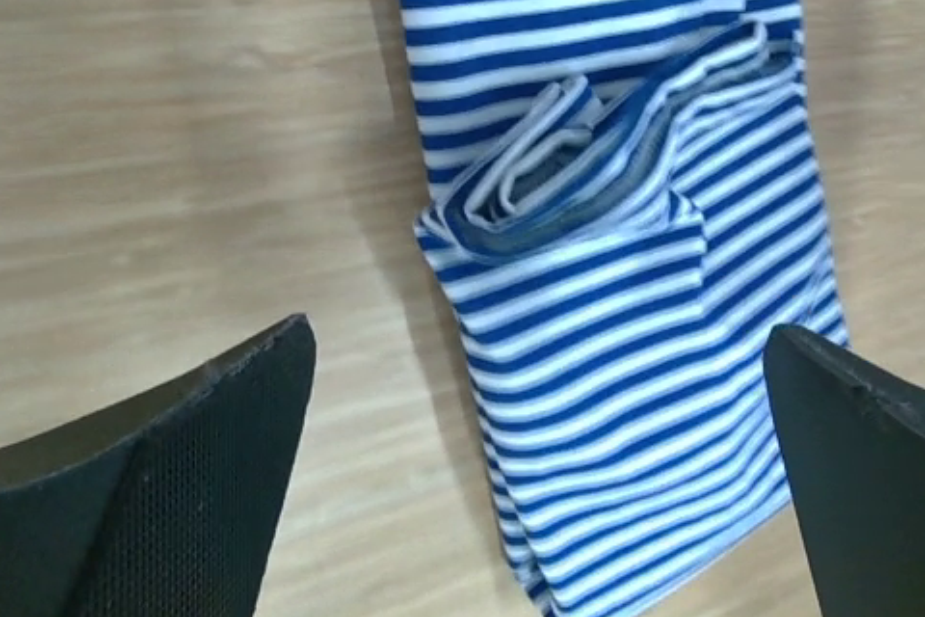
> The striped cloth near [623, 251] - right of the hand or not?
Yep
> Along the approach direction, how far is the striped cloth near [623, 251] past the fingertips (inches)? Leave out the unit.
2.3
